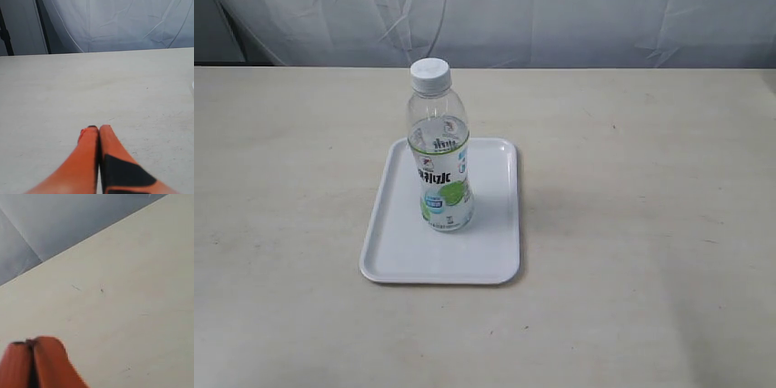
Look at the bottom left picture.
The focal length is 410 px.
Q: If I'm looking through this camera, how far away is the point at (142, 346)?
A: The scene depth at the point at (142, 346) is 17.1 inches.
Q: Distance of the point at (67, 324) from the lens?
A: The point at (67, 324) is at a depth of 21.0 inches.
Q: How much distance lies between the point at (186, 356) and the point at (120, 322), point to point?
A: The straight-line distance between the point at (186, 356) and the point at (120, 322) is 4.0 inches.
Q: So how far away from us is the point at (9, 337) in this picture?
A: Along the camera's viewing axis, the point at (9, 337) is 23.0 inches out.
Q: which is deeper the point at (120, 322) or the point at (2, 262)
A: Of the point at (120, 322) and the point at (2, 262), the camera is farther from the point at (2, 262).
